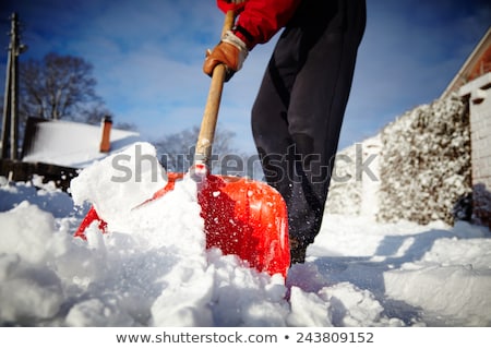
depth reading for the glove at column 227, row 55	95.2 centimetres
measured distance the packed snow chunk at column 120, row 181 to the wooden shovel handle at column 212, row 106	32.7 centimetres
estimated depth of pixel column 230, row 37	97.0 centimetres
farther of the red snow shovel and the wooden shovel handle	the wooden shovel handle
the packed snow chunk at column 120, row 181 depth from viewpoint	74.5 centimetres
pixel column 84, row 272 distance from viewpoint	55.7 centimetres
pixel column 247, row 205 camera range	78.6 centimetres
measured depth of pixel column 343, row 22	103.3 centimetres
